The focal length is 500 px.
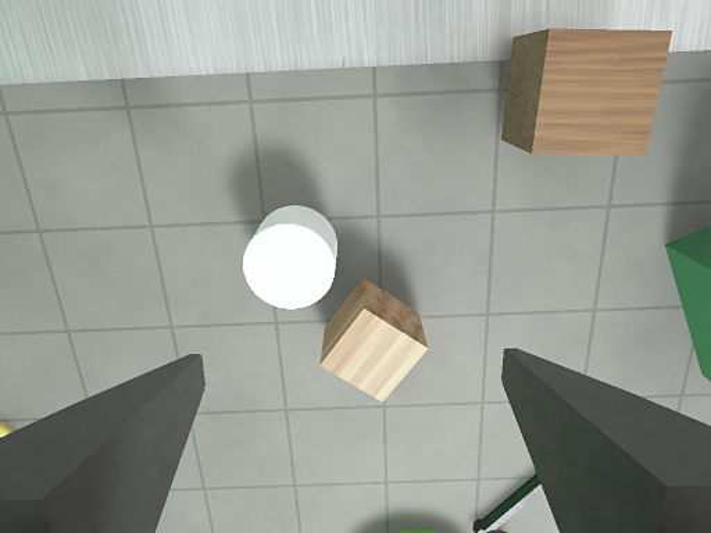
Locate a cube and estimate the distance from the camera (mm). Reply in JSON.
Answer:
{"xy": [372, 340], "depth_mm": 172}

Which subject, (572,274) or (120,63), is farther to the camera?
(572,274)

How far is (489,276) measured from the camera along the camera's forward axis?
193mm

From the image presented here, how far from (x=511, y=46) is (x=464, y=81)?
0.018 metres

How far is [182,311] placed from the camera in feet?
0.652

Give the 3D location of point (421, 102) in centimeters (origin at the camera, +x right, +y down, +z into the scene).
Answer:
(2.3, -5.6, 17.0)

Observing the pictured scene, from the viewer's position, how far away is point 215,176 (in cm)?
17.9

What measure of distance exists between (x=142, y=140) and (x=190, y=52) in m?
0.035

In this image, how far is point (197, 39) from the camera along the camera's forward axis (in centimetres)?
16.4

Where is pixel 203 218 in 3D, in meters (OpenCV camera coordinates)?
(-0.056, -0.018, 0.185)

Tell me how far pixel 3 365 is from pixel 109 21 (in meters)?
0.146

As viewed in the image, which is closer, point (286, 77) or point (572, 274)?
point (286, 77)

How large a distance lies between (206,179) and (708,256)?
17.7 centimetres

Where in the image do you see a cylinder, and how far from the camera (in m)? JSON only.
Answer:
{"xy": [292, 257], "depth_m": 0.165}

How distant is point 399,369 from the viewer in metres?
0.177

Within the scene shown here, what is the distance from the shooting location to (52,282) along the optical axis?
19.4 cm

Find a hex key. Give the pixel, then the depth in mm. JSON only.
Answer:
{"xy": [508, 505], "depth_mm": 229}

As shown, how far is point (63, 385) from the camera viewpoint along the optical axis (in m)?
0.211

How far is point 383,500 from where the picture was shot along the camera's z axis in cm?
23.4

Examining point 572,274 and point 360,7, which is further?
point 572,274
